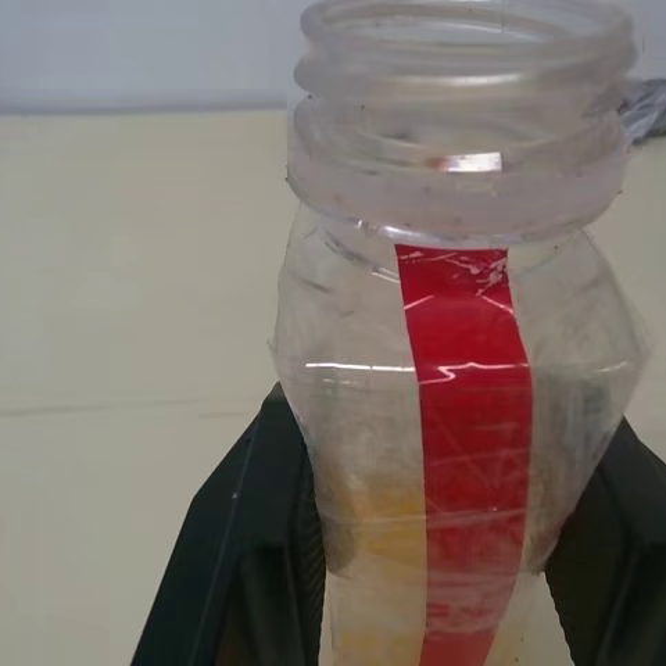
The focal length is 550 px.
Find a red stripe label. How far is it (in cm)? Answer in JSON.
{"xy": [469, 357], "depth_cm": 6.1}
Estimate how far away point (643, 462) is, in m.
0.064
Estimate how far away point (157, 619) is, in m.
0.054
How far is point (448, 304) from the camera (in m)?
0.065
